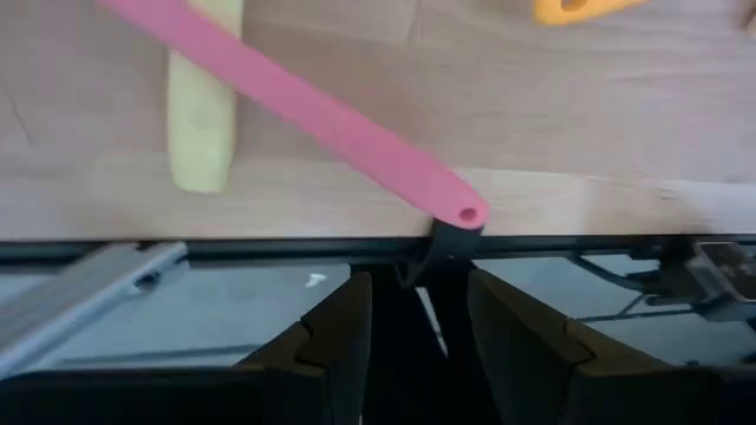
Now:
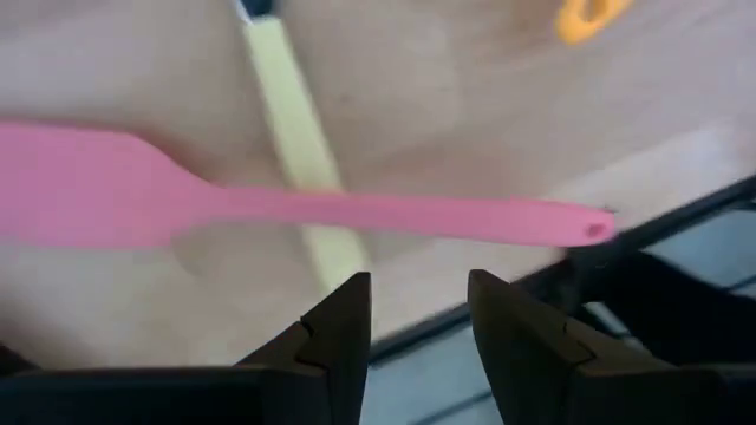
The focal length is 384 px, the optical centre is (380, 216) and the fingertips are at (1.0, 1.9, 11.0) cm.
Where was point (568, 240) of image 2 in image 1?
[445, 214]
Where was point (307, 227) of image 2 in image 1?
[178, 57]
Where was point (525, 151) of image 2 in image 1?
[441, 113]
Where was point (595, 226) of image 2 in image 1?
[472, 211]
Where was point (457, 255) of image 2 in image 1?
[332, 186]
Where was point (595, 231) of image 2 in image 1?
[469, 217]
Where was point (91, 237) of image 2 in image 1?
out of view
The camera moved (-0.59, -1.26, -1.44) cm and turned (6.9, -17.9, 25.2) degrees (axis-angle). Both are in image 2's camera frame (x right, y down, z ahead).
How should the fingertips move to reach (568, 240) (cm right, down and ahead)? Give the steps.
In image 1: (445, 214)
Lens distortion: small
Corrected for the turn = (445, 214) rotated by (-6.9, 17.9, -25.2) degrees = (579, 203)
Disparity in y = 203 - 240 = -37 px
Pixels from centre = 203 - 216 = -13 px
Depth = (focal length × move down - pixels from centre × move ahead) / disparity = (384 × (-1.26) - (-13) × (-1.44)) / (-37) = (-483.84 - 18.72) / (-37) = -502.56 / (-37) = 13.6 cm
Right of the camera = (x - centre x) × depth / focal length = (568 - 380) × 13.6 / 384 = 6.7 cm
Down from the camera = (y - centre y) × depth / focal length = (240 - 216) × 13.6 / 384 = 0.8 cm
From the fingertips = (right, down, depth) - fingertips = (6.7, 0.8, 13.6) - (1.0, 1.9, 11.0) = (5.7, -1.1, 2.6) cm
Between the fingers? no
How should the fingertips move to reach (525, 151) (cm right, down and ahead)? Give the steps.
In image 1: (441, 113)
Lens distortion: small
Corrected for the turn = (441, 113) rotated by (-6.9, 17.9, -25.2) degrees = (522, 110)
Disparity in y = 110 - 151 = -41 px
Pixels from centre = 110 - 216 = -106 px
Depth = (focal length × move down - pixels from centre × move ahead) / disparity = (384 × (-1.26) - (-106) × (-1.44)) / (-41) = (-483.84 - 152.64) / (-41) = -636.48 / (-41) = 15.5 cm
Right of the camera = (x - centre x) × depth / focal length = (525 - 380) × 15.5 / 384 = 5.9 cm
Down from the camera = (y - centre y) × depth / focal length = (151 - 216) × 15.5 / 384 = -2.6 cm
From the fingertips = (right, down, depth) - fingertips = (5.9, -2.6, 15.5) - (1.0, 1.9, 11.0) = (4.9, -4.5, 4.5) cm
Between the fingers? no
